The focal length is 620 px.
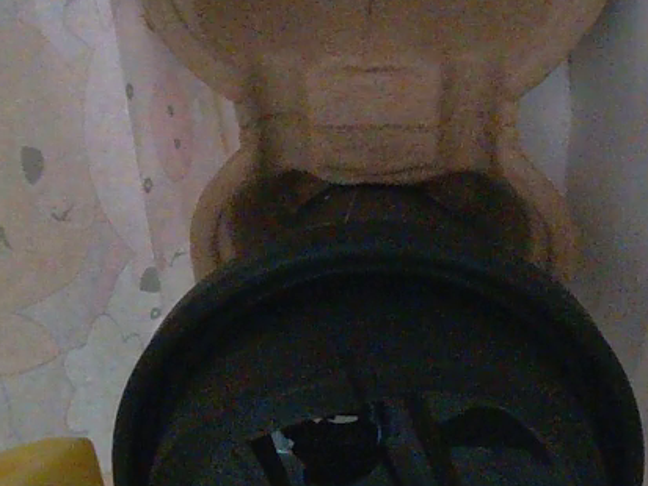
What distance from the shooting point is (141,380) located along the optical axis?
9.5cm

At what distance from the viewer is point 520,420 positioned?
0.259 ft

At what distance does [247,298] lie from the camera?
9.2 centimetres

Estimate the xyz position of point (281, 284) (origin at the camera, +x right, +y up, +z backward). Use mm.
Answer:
(-6, -6, -91)

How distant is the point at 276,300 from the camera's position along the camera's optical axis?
0.092 meters

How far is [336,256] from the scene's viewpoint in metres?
0.090

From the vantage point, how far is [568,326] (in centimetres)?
8.9

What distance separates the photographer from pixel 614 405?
0.303 ft

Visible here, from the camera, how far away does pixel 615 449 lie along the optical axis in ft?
0.307
